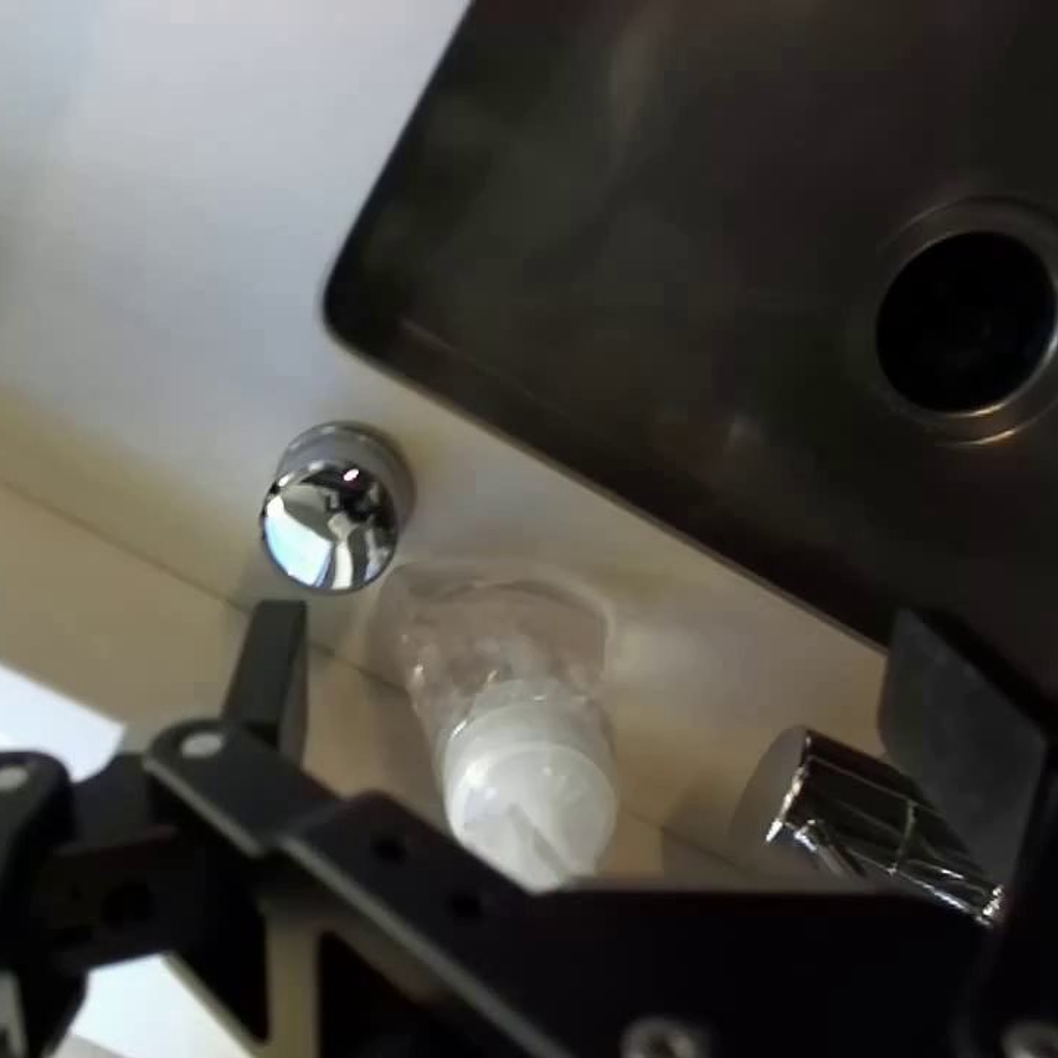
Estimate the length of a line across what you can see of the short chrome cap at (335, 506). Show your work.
True span ~ 4.0 cm
Edges: (271, 483), (402, 532)
Span in pixels = sqrt((402 - 271)**2 + (532 - 483)**2) = 140 px
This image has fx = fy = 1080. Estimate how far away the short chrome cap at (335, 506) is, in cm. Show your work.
Distance from the camera = focal length * true span / span in pixels = 1080 * 4.0 / 140 = 30.9 cm
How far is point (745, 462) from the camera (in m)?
0.538
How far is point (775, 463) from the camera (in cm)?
53.8
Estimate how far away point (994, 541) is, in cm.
55.2
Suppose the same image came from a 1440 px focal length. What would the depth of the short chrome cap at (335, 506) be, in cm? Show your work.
Distance from the camera = focal length * true span / span in pixels = 1440 * 4.0 / 140 = 41.1 cm
